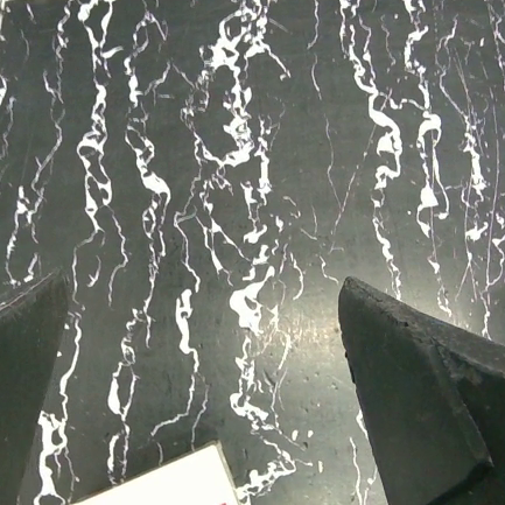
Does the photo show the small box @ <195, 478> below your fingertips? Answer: Yes
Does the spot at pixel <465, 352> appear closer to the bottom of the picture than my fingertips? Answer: Yes
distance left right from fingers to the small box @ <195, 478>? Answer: Left 0.5cm
